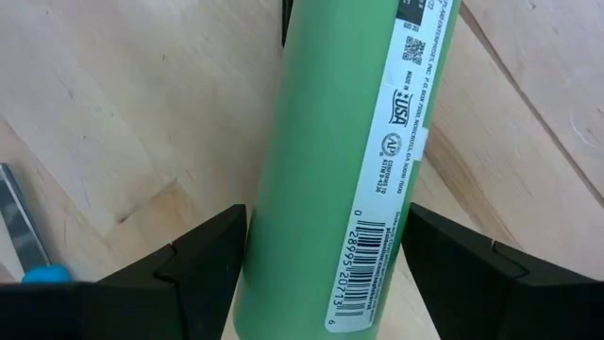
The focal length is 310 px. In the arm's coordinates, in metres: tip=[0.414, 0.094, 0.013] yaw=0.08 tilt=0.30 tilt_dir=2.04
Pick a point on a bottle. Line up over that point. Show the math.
Bottle: pixel (329, 142)
Where the gripper would land: (330, 219)
Gap right in the picture ≈ 0.000 m
Gap up in the picture ≈ 0.028 m
Picture right, in the arm's axes = (cos(yaw), sin(yaw)) = (cos(0.08), sin(0.08)) = (0.997, 0.080)
Picture up, in the arm's axes = (-sin(yaw), cos(yaw)) = (-0.080, 0.997)
Move = gap right · picture right + gap up · picture up = 0.000 · (0.997, 0.080) + 0.028 · (-0.080, 0.997) = (-0.002, 0.028) m
New position = tip + move = (0.414, 0.094) + (-0.002, 0.028) = (0.412, 0.122) m
Length of the move = √((-0.002)² + 0.028²) = 0.028 m
Lined up already (within 0.02 m)? 0.028 ≥ 0.02, so no
